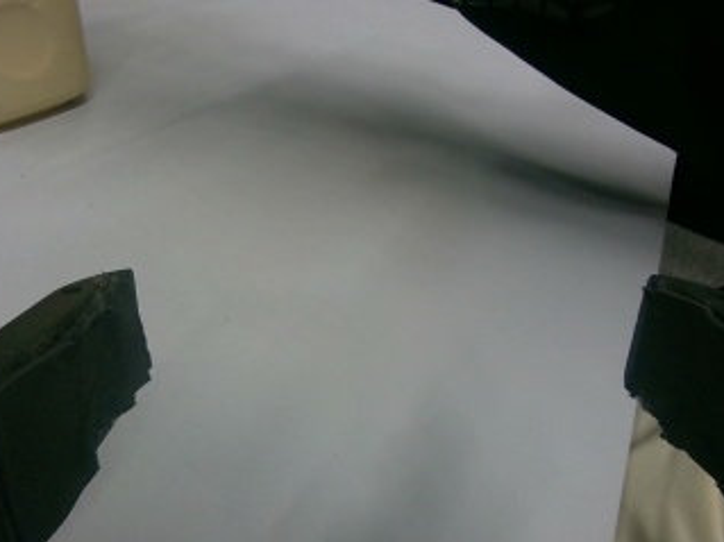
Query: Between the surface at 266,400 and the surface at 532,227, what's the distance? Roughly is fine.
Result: About 18 cm.
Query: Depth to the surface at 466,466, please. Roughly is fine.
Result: About 16 cm.
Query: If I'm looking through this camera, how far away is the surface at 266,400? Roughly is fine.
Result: About 17 cm.
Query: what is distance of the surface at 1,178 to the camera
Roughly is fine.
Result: About 21 cm.
